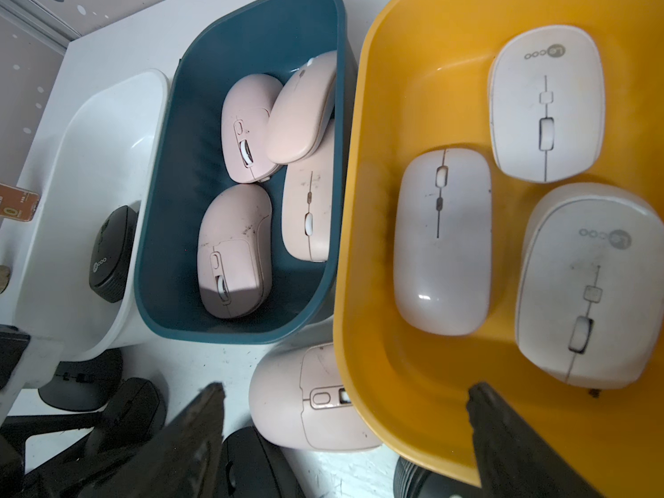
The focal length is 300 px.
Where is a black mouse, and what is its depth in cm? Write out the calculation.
Pixel: (83, 385)
Edge pixels: (39, 395), (121, 375)
Size in the image = sqrt((121 - 39)**2 + (395 - 375)**2) = 84 px
Actual size ~ 8.0 cm
Distance from the camera = focal length * actual size / size in the image = 300 * 8.0 / 84 = 28.6 cm
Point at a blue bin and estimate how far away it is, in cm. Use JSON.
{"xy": [291, 26], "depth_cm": 25.5}
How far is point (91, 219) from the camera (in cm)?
33.1
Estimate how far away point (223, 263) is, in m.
0.226
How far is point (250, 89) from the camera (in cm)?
26.7
